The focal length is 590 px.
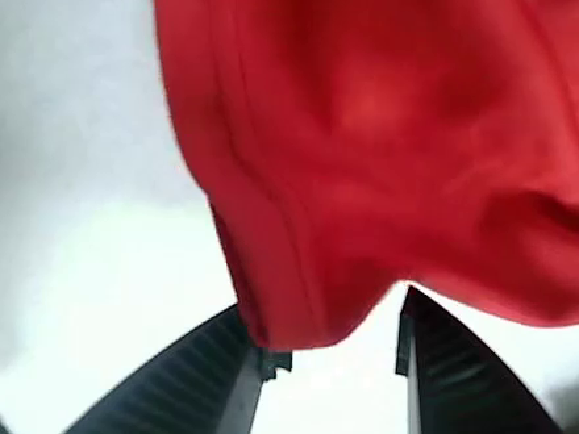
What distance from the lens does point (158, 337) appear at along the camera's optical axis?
0.520 ft

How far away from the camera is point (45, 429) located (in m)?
0.17

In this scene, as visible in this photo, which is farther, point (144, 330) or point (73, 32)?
point (144, 330)

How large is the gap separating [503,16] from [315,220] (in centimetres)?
5.8

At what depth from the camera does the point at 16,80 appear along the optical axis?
0.13 m

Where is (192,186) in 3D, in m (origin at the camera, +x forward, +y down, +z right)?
(0.141, -0.007, -0.023)

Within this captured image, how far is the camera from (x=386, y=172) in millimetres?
133

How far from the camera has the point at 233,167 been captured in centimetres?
13.3

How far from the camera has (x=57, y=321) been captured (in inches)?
6.18

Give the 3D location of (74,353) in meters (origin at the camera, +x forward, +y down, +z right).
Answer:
(0.161, 0.036, -0.057)

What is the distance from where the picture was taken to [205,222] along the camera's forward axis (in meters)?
0.14

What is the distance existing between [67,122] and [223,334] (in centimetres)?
6.0

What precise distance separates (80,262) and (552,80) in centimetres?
11.7

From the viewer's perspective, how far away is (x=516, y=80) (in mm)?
121

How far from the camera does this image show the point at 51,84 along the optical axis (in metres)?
0.13

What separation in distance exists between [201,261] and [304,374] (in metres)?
0.04

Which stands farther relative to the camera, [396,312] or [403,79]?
[396,312]

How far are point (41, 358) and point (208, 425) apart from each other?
8.9 centimetres

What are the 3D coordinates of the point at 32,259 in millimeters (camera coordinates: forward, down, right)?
(150, 11, -63)
